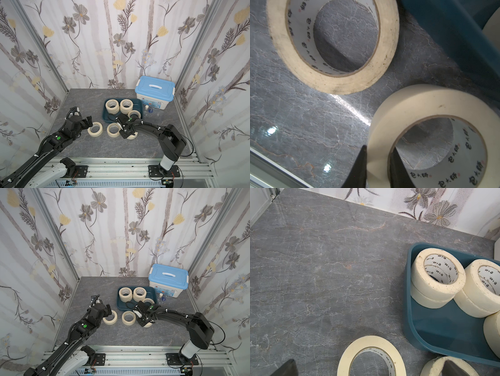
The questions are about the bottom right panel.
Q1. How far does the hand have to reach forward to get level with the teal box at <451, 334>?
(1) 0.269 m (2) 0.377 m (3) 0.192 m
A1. 3

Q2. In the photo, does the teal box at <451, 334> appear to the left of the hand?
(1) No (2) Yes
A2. 1

